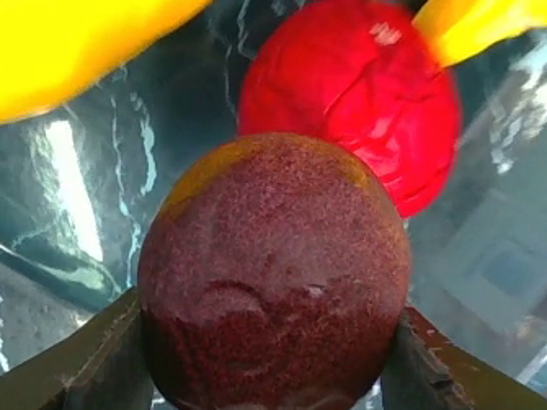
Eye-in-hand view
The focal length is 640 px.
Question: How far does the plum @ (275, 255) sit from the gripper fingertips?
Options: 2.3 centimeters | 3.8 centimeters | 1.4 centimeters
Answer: 3.8 centimeters

